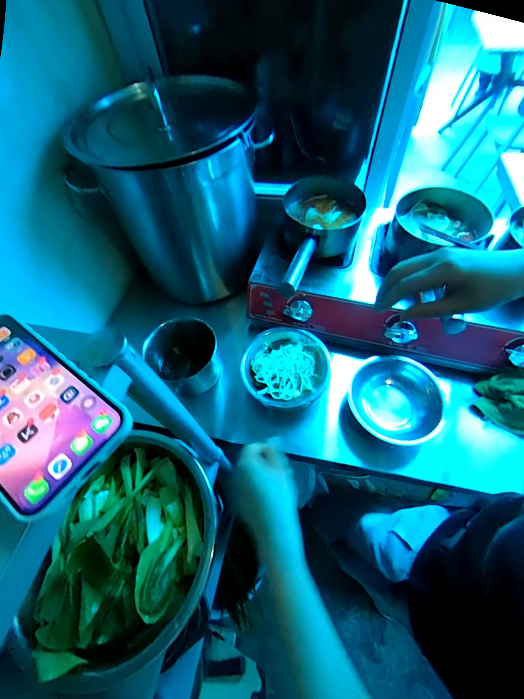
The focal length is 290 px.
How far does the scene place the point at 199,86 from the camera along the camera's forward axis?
0.627m

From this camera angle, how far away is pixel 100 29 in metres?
0.612

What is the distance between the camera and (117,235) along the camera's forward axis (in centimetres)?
70.0

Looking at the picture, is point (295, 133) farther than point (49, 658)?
Yes

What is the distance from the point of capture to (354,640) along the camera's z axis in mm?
947

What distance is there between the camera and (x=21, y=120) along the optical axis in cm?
52.2

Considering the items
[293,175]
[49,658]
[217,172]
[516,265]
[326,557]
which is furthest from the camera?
[326,557]

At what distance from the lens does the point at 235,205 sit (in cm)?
67.2

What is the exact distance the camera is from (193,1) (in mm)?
733

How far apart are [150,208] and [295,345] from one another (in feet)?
1.353

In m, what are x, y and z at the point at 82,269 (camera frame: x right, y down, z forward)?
(-0.411, -0.183, 0.670)

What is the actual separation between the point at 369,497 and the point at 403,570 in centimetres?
82.7

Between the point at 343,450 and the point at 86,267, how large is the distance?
69.7cm

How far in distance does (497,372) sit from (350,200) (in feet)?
1.675

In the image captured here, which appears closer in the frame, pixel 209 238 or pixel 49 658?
pixel 49 658

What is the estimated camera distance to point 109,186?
1.778 feet

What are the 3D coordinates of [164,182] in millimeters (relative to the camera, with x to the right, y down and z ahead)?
(-185, -317, 554)

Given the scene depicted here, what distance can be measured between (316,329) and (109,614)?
592 millimetres

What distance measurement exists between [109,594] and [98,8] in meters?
1.038

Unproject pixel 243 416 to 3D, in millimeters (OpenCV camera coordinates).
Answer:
(-42, 152, 660)

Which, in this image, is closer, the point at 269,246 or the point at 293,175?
the point at 269,246

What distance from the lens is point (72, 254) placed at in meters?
0.647

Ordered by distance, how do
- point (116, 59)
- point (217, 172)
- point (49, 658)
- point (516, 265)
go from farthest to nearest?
1. point (116, 59)
2. point (217, 172)
3. point (49, 658)
4. point (516, 265)
